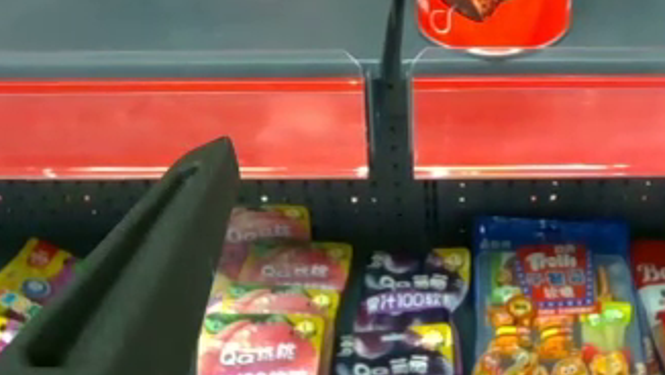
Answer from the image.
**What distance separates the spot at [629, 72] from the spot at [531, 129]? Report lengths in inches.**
1.7 inches

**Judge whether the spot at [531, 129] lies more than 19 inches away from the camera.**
no

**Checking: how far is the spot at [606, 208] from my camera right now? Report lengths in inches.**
26.6 inches

